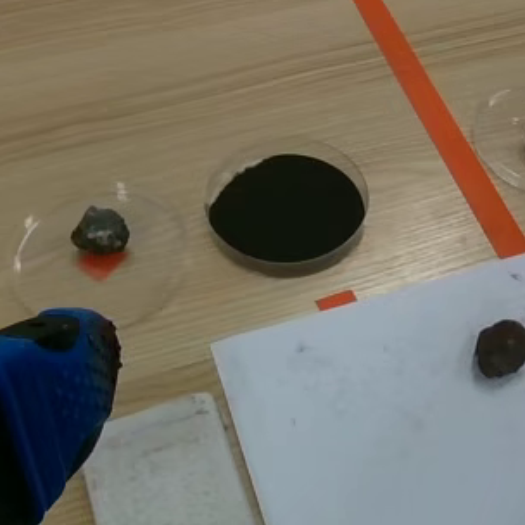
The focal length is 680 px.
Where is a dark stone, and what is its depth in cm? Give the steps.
Location: (503, 351)
Edge pixels: (503, 320), (503, 375)
Size in the image = 375 − 320 = 55 px
Physical size ≈ 2.7 cm
Distance from the camera = focal length × physical size / size in the image = 680 × 2.7 / 55 = 33.4 cm
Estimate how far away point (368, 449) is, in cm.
31.0
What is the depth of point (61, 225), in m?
0.368
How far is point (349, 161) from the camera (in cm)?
39.5
